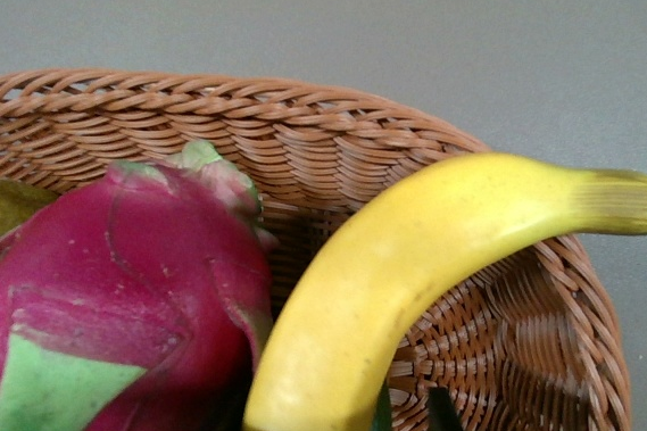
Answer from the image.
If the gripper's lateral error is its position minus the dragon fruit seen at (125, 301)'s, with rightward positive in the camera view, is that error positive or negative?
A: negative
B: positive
B

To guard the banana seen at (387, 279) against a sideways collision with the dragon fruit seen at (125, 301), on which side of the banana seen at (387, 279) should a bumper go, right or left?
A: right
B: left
B

